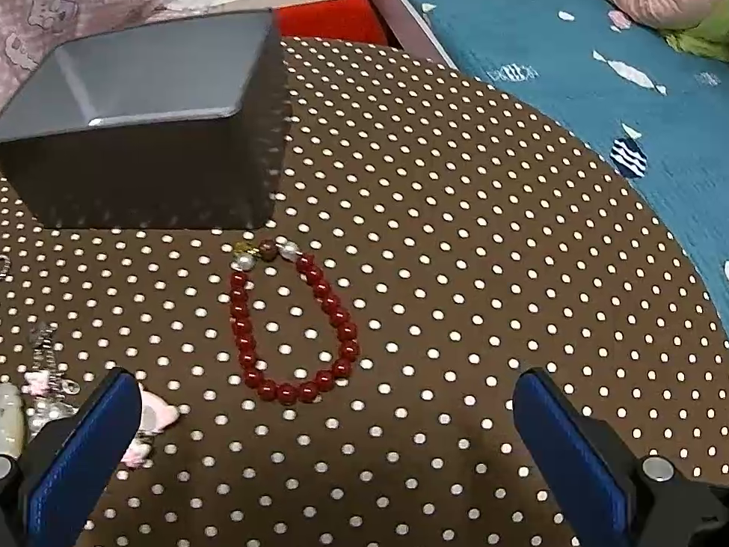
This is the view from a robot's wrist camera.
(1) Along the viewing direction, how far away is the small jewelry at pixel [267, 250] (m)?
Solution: 0.206 m
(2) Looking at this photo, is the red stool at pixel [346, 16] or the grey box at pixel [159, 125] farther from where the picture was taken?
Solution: The red stool
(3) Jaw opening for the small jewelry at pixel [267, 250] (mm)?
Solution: 48 mm
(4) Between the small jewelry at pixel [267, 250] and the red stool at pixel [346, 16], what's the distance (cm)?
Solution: 109.8 cm
